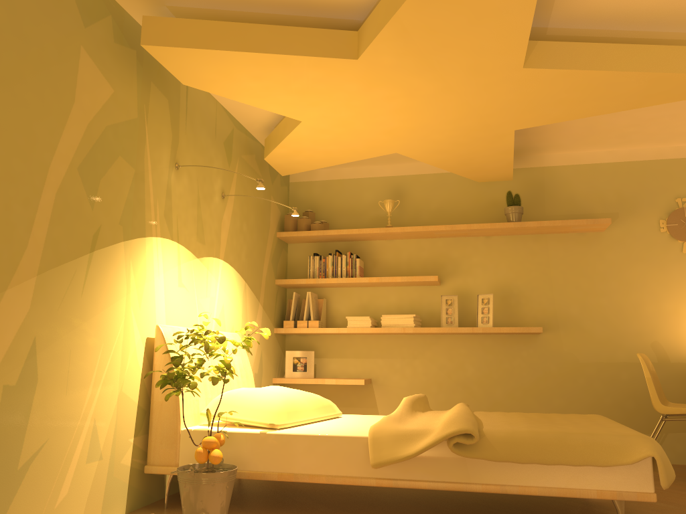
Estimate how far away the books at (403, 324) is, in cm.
475.0
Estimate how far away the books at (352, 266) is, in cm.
492.6
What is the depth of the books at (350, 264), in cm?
494.3
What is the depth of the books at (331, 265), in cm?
496.2
